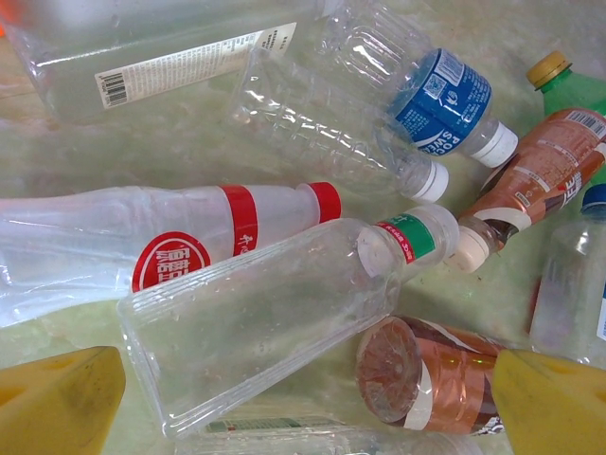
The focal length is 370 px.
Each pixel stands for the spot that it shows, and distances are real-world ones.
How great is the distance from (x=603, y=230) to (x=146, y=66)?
0.344 m

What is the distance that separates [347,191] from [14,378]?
8.64 inches

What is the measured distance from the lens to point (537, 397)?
0.249 ft

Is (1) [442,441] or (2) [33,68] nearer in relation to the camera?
(2) [33,68]

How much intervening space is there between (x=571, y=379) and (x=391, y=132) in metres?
0.195

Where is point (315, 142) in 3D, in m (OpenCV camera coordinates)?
(0.008, -0.050, 0.221)

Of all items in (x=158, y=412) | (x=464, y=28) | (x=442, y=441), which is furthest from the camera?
(x=464, y=28)

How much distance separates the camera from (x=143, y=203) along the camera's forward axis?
0.169 meters

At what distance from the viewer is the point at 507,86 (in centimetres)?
35.6

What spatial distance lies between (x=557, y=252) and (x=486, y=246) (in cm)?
9.4

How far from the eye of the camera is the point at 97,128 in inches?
8.74

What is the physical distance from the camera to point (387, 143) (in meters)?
0.239

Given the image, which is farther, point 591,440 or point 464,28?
point 464,28

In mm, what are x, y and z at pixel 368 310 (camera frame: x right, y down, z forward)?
(33, 41, 185)

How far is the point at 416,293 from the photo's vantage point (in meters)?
0.265

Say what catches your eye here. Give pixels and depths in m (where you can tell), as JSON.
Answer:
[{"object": "red-labelled clear bottle", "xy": [180, 237]}, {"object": "clear square bottle", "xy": [256, 332]}, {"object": "amber bottle", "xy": [440, 374], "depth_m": 0.183}]

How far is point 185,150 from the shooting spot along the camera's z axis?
0.236m

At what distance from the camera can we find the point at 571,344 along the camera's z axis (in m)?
0.268
